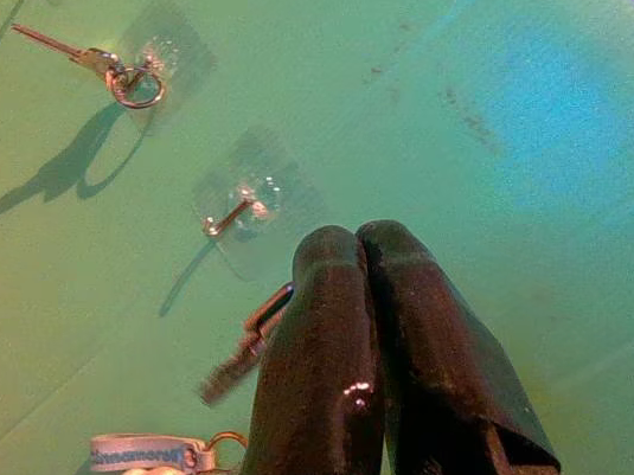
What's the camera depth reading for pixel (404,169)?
18 cm

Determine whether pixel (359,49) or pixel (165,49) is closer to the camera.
Pixel (359,49)

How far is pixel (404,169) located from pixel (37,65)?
22 cm

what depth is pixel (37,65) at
27 cm

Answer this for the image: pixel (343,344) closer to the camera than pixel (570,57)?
Yes

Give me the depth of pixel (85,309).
25 cm

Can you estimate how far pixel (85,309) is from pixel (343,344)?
22 cm

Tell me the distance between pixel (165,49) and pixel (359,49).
10 cm

